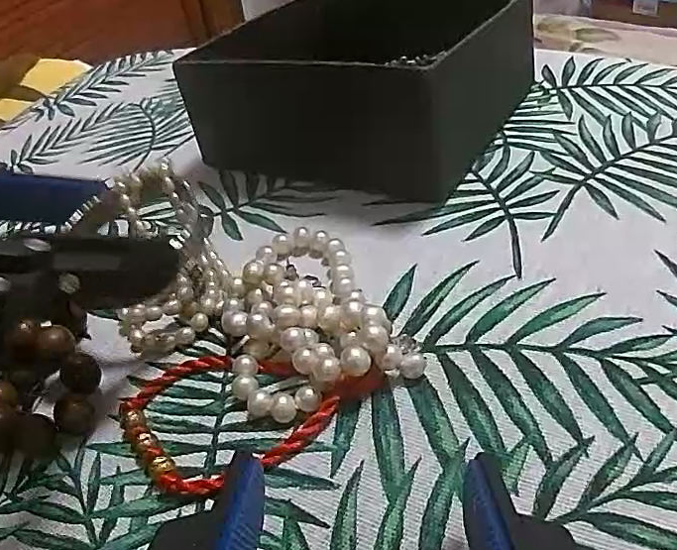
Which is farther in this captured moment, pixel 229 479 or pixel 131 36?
pixel 131 36

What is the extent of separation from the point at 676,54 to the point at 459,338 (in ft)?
3.856

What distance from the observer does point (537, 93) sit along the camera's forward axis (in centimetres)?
30.4

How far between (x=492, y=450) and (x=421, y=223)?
4.05 inches

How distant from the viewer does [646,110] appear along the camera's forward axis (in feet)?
0.904

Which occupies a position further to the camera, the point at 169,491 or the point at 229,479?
the point at 169,491

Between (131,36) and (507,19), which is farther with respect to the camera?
(131,36)

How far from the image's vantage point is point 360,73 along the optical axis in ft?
0.696

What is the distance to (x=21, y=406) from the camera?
17.8 centimetres

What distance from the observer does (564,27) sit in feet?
3.919

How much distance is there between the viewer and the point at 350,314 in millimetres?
172

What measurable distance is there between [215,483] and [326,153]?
144 millimetres

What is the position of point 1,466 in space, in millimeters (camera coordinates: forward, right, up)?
(168, -110, -59)

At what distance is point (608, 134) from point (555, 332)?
5.34 inches

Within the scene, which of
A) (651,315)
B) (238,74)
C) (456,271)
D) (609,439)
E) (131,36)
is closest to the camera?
(609,439)

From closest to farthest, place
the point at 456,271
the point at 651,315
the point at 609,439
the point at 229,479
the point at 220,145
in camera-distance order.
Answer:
the point at 229,479 < the point at 609,439 < the point at 651,315 < the point at 456,271 < the point at 220,145

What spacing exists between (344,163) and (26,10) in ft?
3.264

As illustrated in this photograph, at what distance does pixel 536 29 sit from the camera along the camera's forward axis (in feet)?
3.952

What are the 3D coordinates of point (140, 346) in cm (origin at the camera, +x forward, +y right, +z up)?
(19.6, -6.6, -2.3)

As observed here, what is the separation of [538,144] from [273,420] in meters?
0.175

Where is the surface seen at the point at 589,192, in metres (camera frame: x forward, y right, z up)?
(0.226, 0.099, 0.034)

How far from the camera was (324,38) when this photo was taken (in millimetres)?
344

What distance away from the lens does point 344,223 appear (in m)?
0.236
